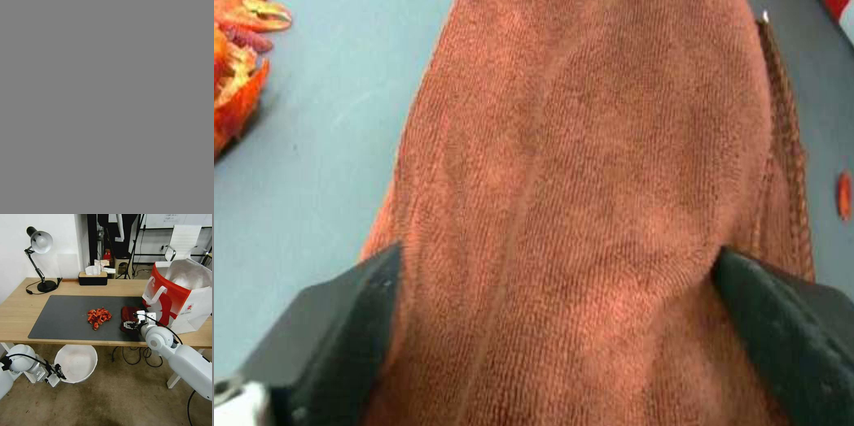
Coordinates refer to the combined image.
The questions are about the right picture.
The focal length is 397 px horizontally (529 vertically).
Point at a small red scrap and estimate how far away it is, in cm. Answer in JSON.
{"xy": [844, 194], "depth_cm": 13.3}
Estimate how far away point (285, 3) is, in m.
0.20
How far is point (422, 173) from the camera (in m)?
0.13
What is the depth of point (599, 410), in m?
0.10
